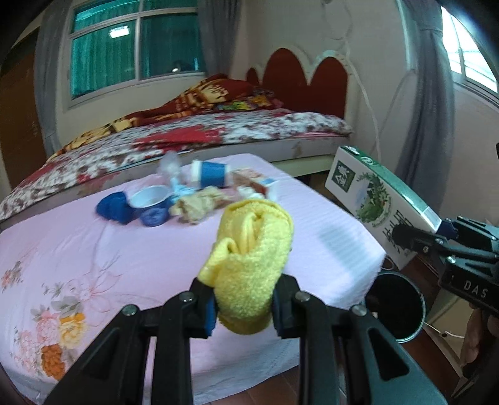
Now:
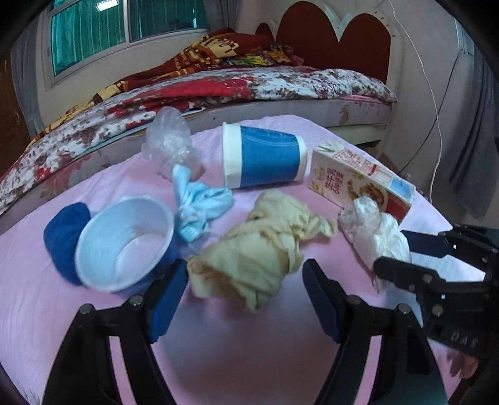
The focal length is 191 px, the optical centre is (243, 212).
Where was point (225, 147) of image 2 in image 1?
[192, 170]
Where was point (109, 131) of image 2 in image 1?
[134, 158]
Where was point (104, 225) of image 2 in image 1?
[141, 196]
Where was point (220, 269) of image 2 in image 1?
[182, 201]
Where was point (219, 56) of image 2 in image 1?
[211, 101]
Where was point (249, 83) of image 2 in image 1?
[220, 133]
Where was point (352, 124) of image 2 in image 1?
[307, 156]
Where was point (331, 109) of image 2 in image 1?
[283, 146]
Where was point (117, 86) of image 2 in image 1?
[129, 121]
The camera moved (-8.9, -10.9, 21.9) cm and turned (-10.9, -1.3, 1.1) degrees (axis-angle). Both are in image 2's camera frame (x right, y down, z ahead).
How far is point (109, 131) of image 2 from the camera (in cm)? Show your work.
Same point in image 1: (134, 158)
Lens distortion: too large to triangulate
Depth ≈ 28.8 cm
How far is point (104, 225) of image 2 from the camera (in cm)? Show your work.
Same point in image 1: (141, 196)
Lens distortion: too large to triangulate
Depth ≈ 13.0 cm
